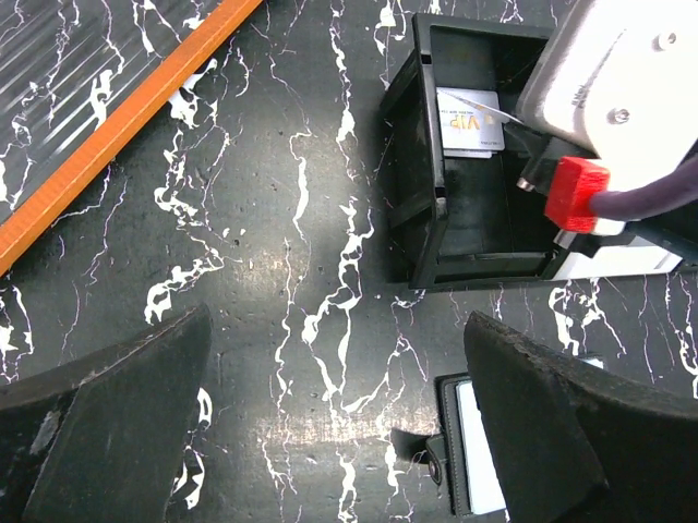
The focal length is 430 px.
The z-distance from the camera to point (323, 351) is 31.2 centimeters.
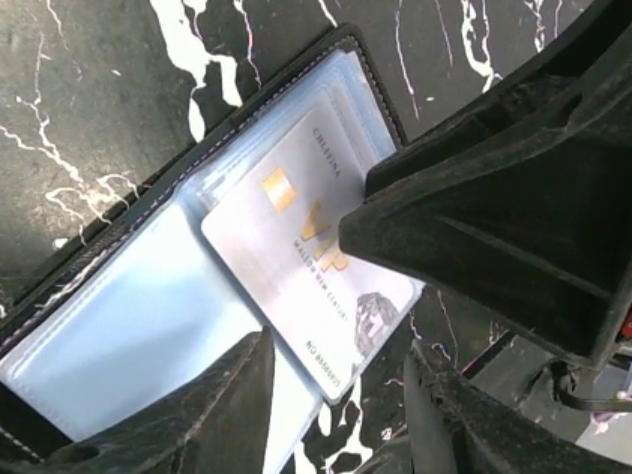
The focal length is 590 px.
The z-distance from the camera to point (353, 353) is 21.4 centimeters.
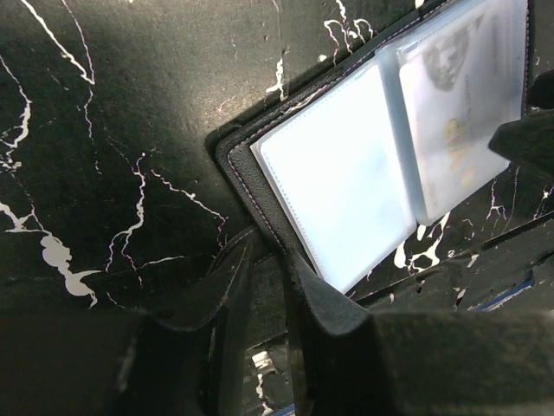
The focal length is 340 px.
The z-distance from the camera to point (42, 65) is 9.5 centimeters.
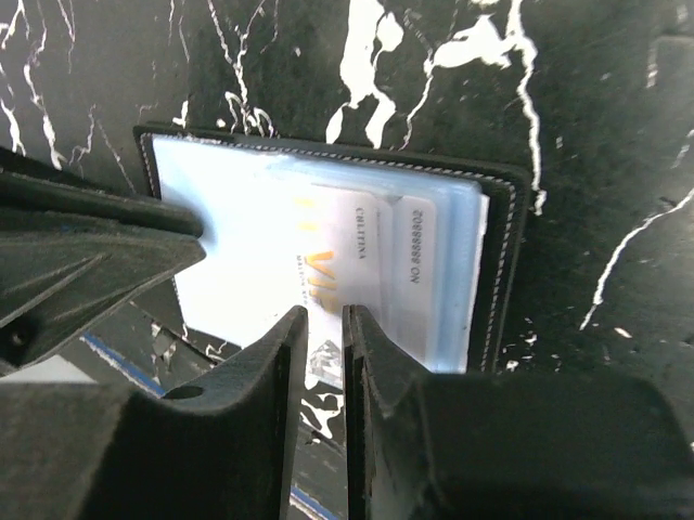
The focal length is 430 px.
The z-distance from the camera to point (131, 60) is 16.6 centimeters.
